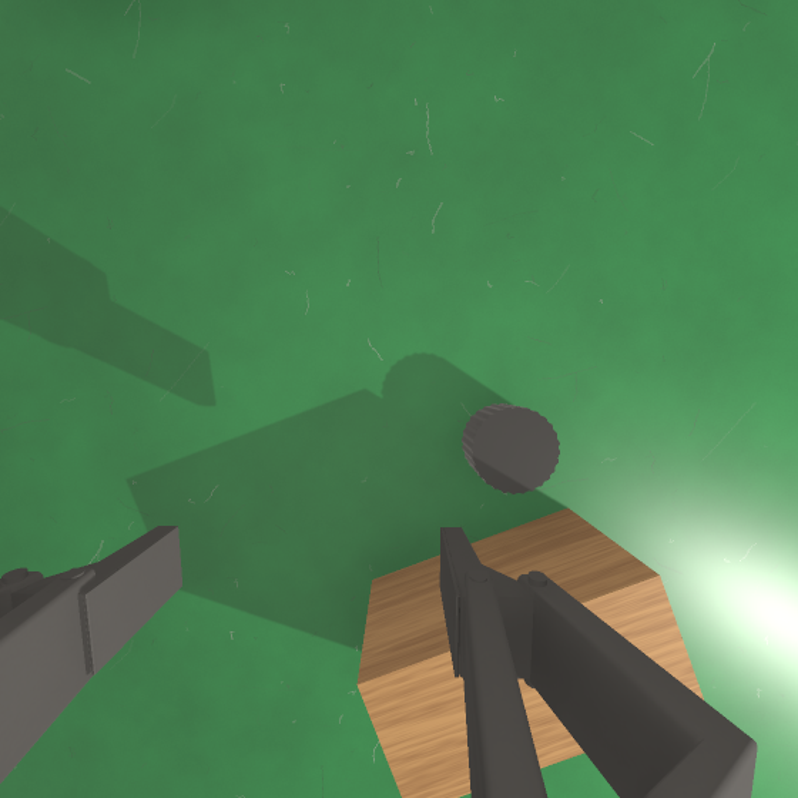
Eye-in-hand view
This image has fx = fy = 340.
how far forward must the claw go to be level with the cap
Answer:
Looking down the gripper's axis, the fingertips are behind the cap by 4.0 centimeters.
Self-check: in my camera frame, up or down to aim at the block?
Answer:
For the jaws to point directly at the block, the camera frame direction is down.
Tell me the sideways distance I'd have to cover to line up with the point at <643, 121>.
Answer:
The left/right displacement of the point at <643, 121> relative to the tool tip is 15.6 centimeters to the right.
Lateral shift needed to align the end effector with the cap?
Answer:
Laterally, the cap lies away from the gripper tips by 8.2 centimeters to the right.
How far ahead, along the approach direction, is the point at <46, 267> from the gripper fingers?
Answer:
The approach-axis offset between the TCP and the point at <46, 267> is 7.1 centimeters.
